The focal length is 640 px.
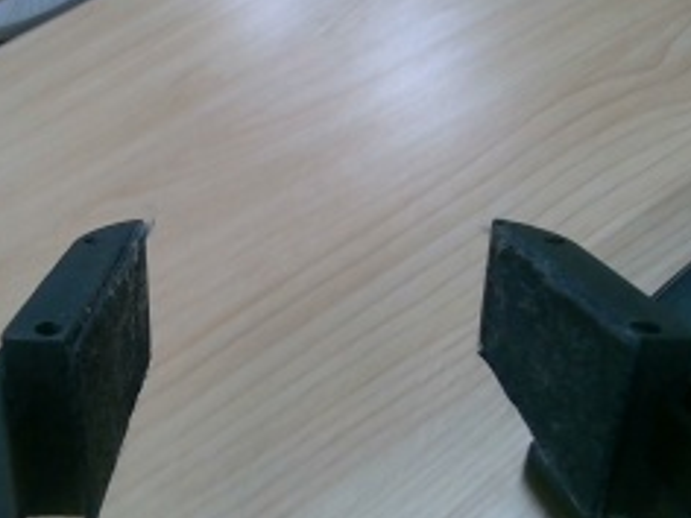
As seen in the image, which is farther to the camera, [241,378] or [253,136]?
[253,136]

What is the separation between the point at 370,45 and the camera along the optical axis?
339mm

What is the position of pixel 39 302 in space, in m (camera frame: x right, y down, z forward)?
(-0.041, 0.006, 0.080)

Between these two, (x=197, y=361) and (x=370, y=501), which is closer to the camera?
(x=370, y=501)

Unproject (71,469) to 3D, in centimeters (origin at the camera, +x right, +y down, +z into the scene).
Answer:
(-3.5, 2.7, 7.8)

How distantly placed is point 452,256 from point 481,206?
0.086 feet

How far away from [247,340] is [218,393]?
0.88 inches

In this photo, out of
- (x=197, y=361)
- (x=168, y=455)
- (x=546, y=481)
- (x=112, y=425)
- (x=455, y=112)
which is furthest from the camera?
(x=455, y=112)

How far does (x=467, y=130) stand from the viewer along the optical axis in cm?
28.2

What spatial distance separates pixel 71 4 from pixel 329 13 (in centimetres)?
159.8

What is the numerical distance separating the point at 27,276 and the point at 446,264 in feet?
0.60

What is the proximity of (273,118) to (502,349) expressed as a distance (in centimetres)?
24.6

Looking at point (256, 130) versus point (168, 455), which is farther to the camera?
point (256, 130)

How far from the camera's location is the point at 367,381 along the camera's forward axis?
0.21 metres

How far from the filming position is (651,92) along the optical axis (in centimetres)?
27.6

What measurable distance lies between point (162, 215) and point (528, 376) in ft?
0.75

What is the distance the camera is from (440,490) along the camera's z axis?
0.617 feet

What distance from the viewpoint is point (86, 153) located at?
1.069 feet

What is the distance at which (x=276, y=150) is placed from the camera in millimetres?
297

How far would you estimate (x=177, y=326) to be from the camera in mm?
242

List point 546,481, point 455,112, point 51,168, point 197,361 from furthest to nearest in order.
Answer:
point 51,168
point 455,112
point 197,361
point 546,481

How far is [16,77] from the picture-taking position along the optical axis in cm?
39.8

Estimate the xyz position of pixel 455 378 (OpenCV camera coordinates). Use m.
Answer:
(0.034, 0.038, 0.210)
